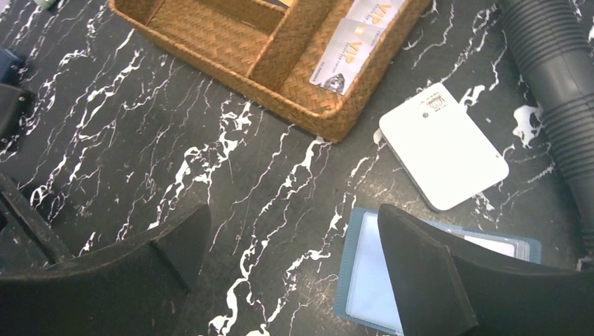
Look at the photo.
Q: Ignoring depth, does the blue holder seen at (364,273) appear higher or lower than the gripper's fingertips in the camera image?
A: lower
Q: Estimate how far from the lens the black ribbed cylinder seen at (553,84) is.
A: 0.239m
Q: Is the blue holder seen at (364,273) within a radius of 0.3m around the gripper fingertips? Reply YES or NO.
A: YES
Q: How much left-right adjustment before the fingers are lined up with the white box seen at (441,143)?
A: right by 0.138m
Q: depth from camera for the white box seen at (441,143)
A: 0.270m
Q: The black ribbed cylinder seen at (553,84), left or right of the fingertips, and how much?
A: right by 0.214m
